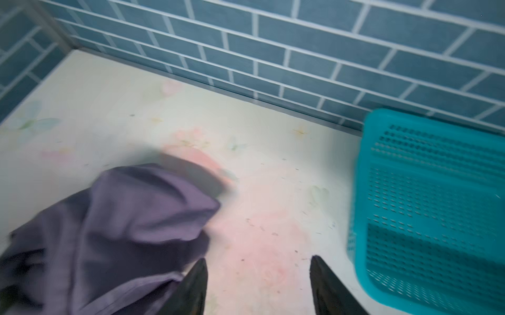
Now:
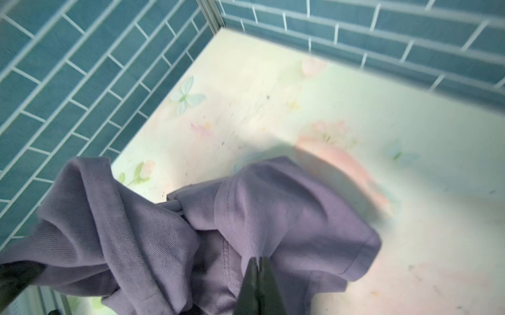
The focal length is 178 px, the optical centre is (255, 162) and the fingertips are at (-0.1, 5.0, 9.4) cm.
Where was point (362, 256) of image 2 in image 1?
[201, 217]
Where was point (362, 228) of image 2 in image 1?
[207, 200]
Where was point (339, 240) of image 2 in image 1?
[191, 212]
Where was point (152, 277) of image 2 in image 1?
out of view
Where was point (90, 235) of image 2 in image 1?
out of view
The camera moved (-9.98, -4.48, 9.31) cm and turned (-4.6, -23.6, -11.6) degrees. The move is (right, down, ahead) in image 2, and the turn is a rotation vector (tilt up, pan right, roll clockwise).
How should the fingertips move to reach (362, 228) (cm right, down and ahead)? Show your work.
In image 1: (207, 200)
Lens distortion: small
With the camera's turn undone = (207, 200) rotated by (4.6, 23.6, 11.6) degrees = (276, 182)
Parallax in x = 276 - 362 = -86 px
Pixels from centre = 276 - 255 = 21 px
Depth = (focal length × move right - pixels from centre × move ahead) / parallax = (178 × (-9.98) - 21 × 9.31) / (-86) = (-1776.44 - 195.51) / (-86) = -1971.95 / (-86) = 22.9 cm
Right of the camera ≈ 13.7 cm
Down from the camera ≈ 7.9 cm
From the fingertips = (right, down, depth) - fingertips = (13.7, 7.9, 22.9) - (-0.1, 5.0, 9.4) = (13.8, 2.9, 13.5) cm
Between the fingers? no
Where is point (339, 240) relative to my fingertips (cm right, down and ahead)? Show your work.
In image 1: (191, 212)
Lens distortion: small
With the camera's turn undone = (191, 212) rotated by (4.6, 23.6, 11.6) degrees = (260, 189)
Parallax in x = 260 - 339 = -79 px
Pixels from centre = 260 - 255 = 5 px
Depth = (focal length × move right - pixels from centre × move ahead) / parallax = (178 × (-9.98) - 5 × 9.31) / (-79) = (-1776.44 - 46.55) / (-79) = -1822.99 / (-79) = 23.1 cm
Right of the camera ≈ 11.0 cm
Down from the camera ≈ 9.4 cm
From the fingertips = (right, down, depth) - fingertips = (11.0, 9.4, 23.1) - (-0.1, 5.0, 9.4) = (11.1, 4.4, 13.7) cm
Between the fingers? no
